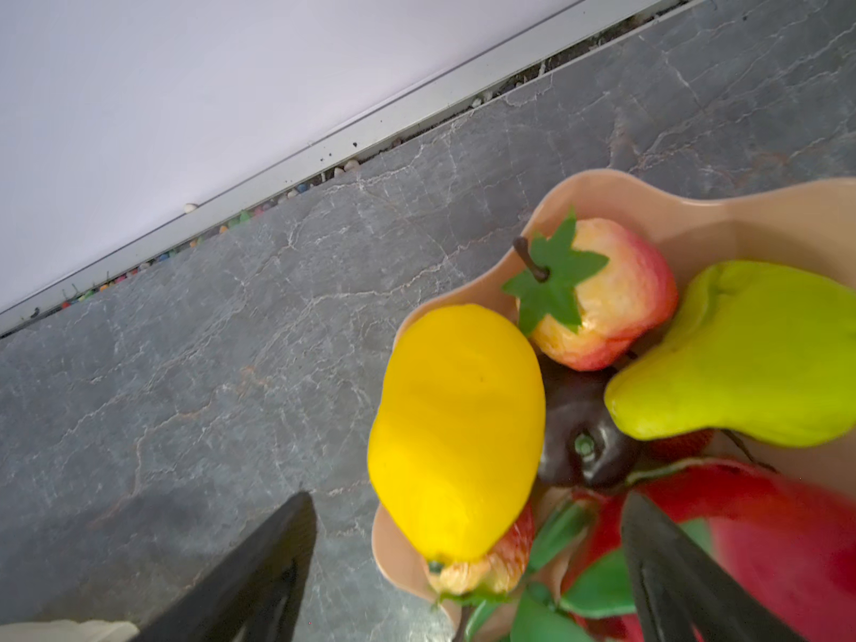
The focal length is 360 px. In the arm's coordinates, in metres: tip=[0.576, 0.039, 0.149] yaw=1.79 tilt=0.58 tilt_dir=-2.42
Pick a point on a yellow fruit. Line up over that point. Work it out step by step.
Yellow fruit: pixel (456, 442)
Spot straight below the gripper: (472, 498)
Offset right in the image: about -0.005 m
Offset up in the image: about 0.014 m
Image right, in the arm's axes = (cos(yaw), sin(yaw)) = (cos(1.79), sin(1.79)) = (-0.217, 0.976)
Image up, in the arm's axes = (-sin(yaw), cos(yaw)) = (-0.976, -0.217)
Move = offset right * image right + offset up * image up = -0.005 * (-0.217, 0.976) + 0.014 * (-0.976, -0.217) = (-0.013, -0.008) m
Target = tip + move = (0.576, 0.039) + (-0.013, -0.008) = (0.563, 0.031) m
Distance to move = sqrt((-0.013)^2 + (-0.008)^2) = 0.015 m
Lined up already (within 0.02 m)? 0.015 < 0.02, so yes
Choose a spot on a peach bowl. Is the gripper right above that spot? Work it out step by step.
Peach bowl: pixel (844, 228)
Spot straight below the gripper: (472, 498)
Offset right in the image: about 0.119 m
Offset up in the image: about 0.077 m
Image right, in the arm's axes = (cos(yaw), sin(yaw)) = (cos(1.79), sin(1.79)) = (-0.217, 0.976)
Image up, in the arm's axes = (-sin(yaw), cos(yaw)) = (-0.976, -0.217)
Move = offset right * image right + offset up * image up = 0.119 * (-0.217, 0.976) + 0.077 * (-0.976, -0.217) = (-0.101, 0.099) m
Target = tip + move = (0.576, 0.039) + (-0.101, 0.099) = (0.475, 0.138) m
Distance to move = sqrt((-0.101)^2 + 0.099^2) = 0.141 m
Lined up (within 0.02 m)? 0.141 >= 0.02, so no
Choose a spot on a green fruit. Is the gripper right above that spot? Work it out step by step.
Green fruit: pixel (773, 359)
Spot straight below the gripper: (472, 498)
Offset right in the image: about 0.088 m
Offset up in the image: about 0.036 m
Image right, in the arm's axes = (cos(yaw), sin(yaw)) = (cos(1.79), sin(1.79)) = (-0.217, 0.976)
Image up, in the arm's axes = (-sin(yaw), cos(yaw)) = (-0.976, -0.217)
Move = offset right * image right + offset up * image up = 0.088 * (-0.217, 0.976) + 0.036 * (-0.976, -0.217) = (-0.054, 0.078) m
Target = tip + move = (0.576, 0.039) + (-0.054, 0.078) = (0.522, 0.117) m
Distance to move = sqrt((-0.054)^2 + 0.078^2) = 0.095 m
Lined up (within 0.02 m)? 0.095 >= 0.02, so no
